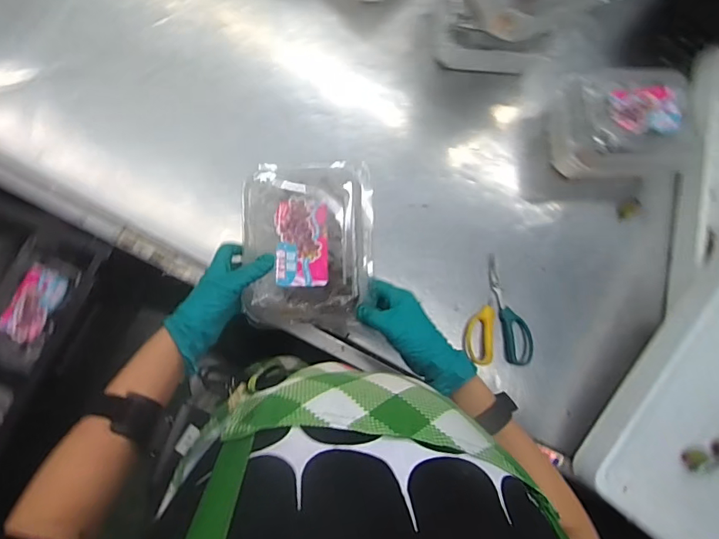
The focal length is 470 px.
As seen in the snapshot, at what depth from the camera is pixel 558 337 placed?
685 mm

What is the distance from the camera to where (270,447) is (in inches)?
10.36

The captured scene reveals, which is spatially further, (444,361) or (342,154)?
(342,154)

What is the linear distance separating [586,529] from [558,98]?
541 mm

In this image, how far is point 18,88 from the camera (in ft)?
1.989

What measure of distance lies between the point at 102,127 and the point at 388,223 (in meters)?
0.424

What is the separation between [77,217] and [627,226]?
788 mm

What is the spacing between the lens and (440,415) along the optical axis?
317mm

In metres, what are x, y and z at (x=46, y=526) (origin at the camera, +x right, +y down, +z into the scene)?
(-0.220, 0.180, 0.328)

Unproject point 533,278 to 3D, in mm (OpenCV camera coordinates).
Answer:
(256, 12, 695)

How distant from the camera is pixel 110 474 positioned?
0.372 m

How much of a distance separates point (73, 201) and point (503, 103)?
646 millimetres

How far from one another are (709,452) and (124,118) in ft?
2.966

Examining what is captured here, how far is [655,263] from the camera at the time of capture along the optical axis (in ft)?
2.393

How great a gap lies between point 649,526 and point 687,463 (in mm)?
97

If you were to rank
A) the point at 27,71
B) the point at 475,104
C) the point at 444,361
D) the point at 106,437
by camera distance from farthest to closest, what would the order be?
1. the point at 475,104
2. the point at 27,71
3. the point at 444,361
4. the point at 106,437

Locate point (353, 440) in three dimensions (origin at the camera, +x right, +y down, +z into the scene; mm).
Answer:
(-4, 101, 280)

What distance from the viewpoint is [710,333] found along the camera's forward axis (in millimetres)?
619

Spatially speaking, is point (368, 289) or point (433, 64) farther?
point (433, 64)

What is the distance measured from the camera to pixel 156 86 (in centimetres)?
64.8

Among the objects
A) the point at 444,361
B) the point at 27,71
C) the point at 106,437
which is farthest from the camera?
the point at 27,71

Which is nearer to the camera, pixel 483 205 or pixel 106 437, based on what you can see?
pixel 106 437

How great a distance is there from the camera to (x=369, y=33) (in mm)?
729
